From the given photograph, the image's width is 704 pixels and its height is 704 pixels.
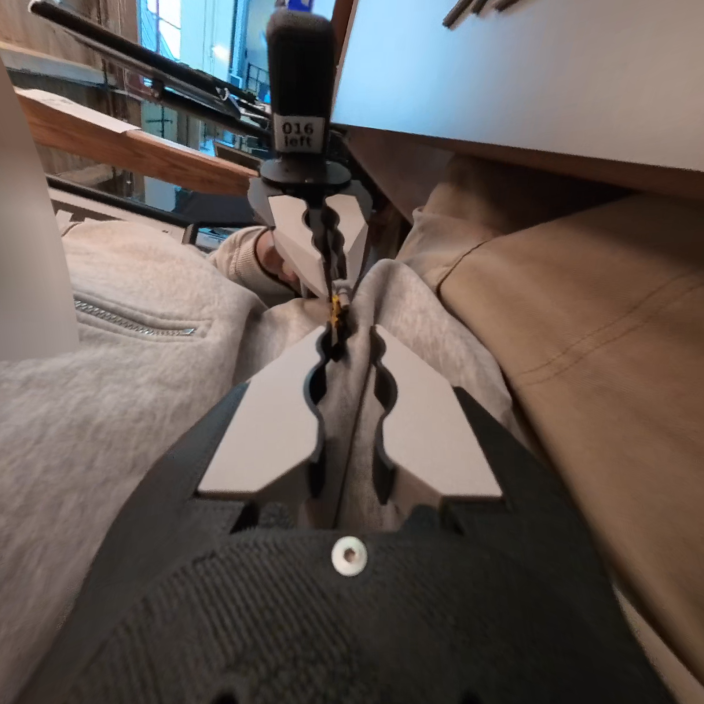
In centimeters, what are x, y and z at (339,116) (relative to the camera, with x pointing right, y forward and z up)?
(-2.0, 49.1, 39.1)

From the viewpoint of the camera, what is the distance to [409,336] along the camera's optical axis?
0.515ft

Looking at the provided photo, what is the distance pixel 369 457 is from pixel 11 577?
0.348 feet

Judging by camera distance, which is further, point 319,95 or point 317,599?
point 319,95

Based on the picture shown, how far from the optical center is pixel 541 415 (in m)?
0.128

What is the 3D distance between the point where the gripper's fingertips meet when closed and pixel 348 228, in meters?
0.081

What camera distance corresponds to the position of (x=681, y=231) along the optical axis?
107 mm

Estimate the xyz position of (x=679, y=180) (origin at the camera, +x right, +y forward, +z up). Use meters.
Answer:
(0.088, 0.079, 0.046)

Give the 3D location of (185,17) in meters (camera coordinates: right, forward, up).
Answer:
(-2.367, 4.195, 4.757)

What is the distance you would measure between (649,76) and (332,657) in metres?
0.155

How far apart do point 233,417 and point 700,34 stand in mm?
157

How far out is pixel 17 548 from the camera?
0.238 ft

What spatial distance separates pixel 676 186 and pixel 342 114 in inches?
20.80

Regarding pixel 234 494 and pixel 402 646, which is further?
pixel 234 494

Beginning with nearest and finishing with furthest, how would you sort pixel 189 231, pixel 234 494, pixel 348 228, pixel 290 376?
pixel 234 494, pixel 290 376, pixel 348 228, pixel 189 231

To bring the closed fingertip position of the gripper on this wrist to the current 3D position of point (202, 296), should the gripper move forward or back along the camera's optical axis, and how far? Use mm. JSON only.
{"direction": "forward", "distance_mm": 29}

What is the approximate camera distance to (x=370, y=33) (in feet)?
1.279

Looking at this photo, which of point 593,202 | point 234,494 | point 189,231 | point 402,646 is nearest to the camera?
point 402,646

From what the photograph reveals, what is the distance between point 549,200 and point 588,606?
207mm

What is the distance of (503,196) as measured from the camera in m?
0.210

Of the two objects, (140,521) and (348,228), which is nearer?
(140,521)

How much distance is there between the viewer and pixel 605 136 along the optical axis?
9.3 centimetres

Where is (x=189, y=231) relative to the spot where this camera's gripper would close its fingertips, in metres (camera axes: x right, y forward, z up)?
(-0.345, 0.475, 0.242)

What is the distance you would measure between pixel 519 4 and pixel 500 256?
113 millimetres

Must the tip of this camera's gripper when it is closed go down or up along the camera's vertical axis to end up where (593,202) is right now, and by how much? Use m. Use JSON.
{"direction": "up", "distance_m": 0.062}

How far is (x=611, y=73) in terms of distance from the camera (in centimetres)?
9.4

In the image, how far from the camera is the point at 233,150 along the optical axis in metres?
1.813
